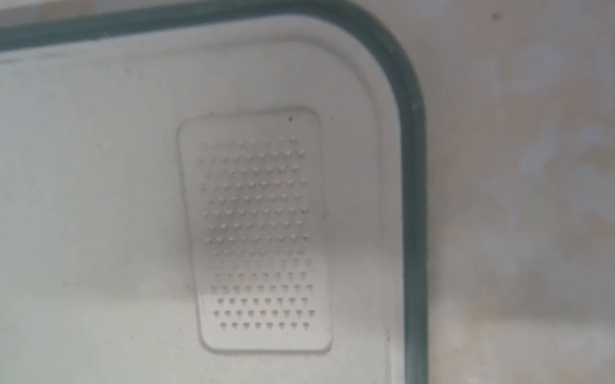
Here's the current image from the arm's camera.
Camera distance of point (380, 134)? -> 11.5 cm
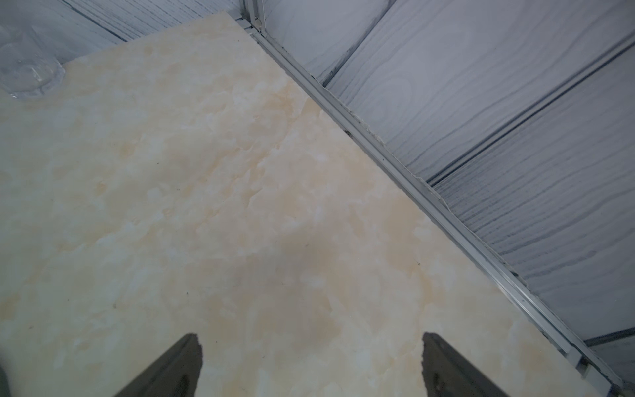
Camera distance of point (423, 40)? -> 24.6 cm
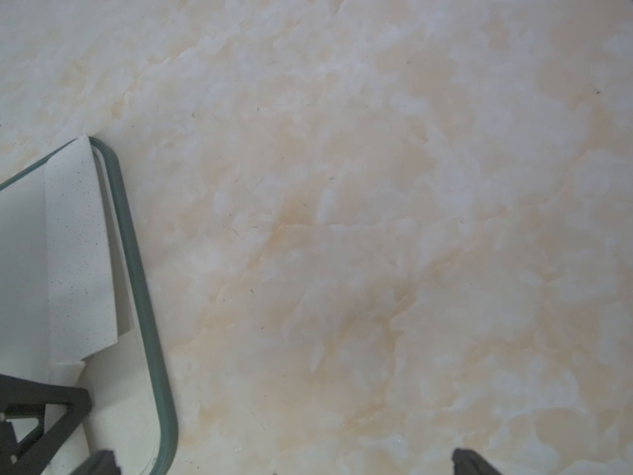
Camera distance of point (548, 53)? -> 23.3 cm
